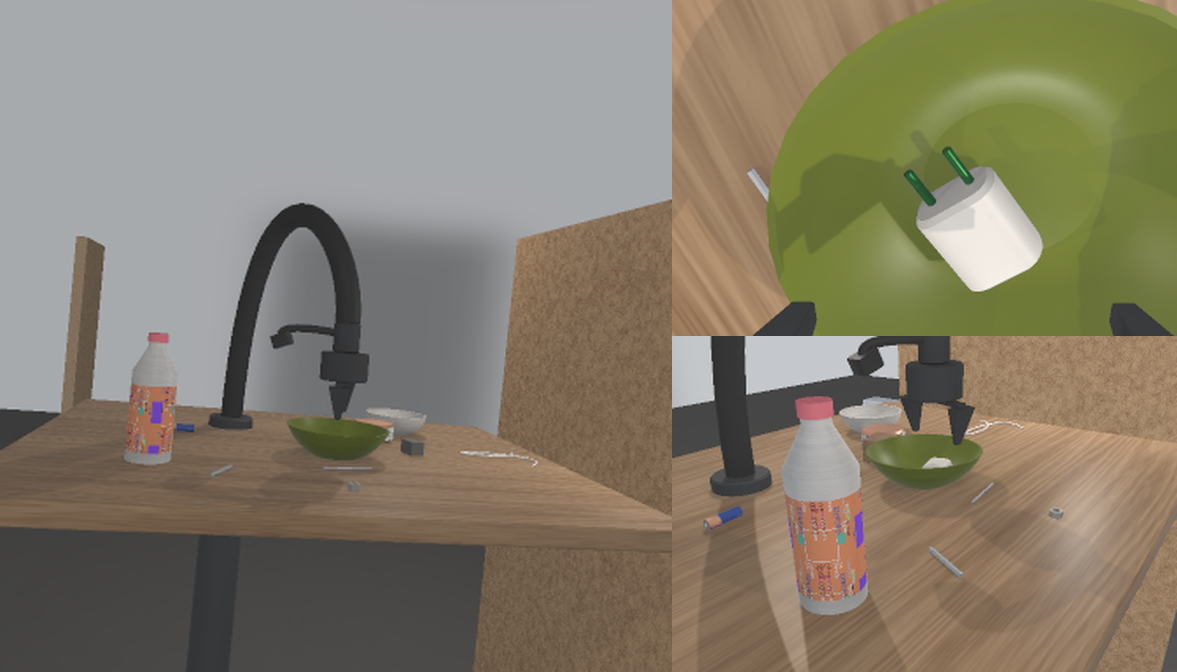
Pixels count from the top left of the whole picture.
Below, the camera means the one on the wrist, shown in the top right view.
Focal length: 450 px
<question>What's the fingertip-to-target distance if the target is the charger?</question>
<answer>1.7 inches</answer>
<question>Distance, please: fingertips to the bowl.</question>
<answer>3.5 inches</answer>
